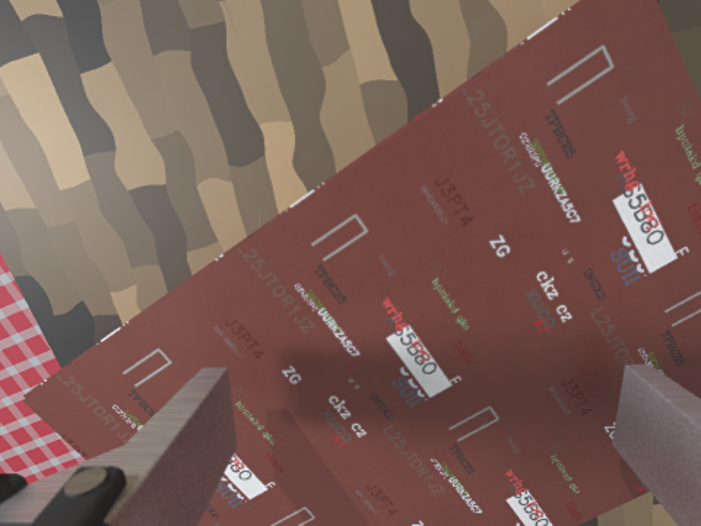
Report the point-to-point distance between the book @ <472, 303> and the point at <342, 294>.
3.1 cm
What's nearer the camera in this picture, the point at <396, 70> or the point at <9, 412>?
the point at <396, 70>
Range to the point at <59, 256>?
11.9 cm
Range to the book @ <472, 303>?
9.1 cm
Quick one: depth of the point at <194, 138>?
10.6 cm
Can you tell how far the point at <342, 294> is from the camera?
9.3 cm
